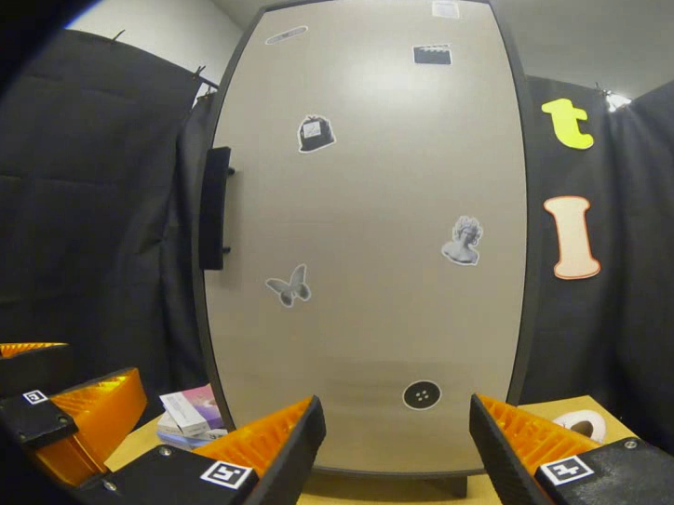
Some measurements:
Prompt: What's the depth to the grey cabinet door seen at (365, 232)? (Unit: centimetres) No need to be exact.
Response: The camera is 19 cm from the grey cabinet door seen at (365, 232).

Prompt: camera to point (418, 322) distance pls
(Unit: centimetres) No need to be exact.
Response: Estimated at 18 cm.

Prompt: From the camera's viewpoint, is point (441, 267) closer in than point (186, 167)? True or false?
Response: true

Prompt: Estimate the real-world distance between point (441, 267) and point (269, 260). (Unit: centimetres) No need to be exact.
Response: I get 12 cm.

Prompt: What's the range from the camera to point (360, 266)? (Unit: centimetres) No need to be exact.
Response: That's 19 cm.

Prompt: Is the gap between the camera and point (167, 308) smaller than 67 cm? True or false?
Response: false

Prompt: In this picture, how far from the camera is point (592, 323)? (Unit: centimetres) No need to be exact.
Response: I'd estimate 64 cm.

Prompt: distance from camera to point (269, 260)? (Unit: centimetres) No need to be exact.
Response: It's roughly 20 cm from the lens.

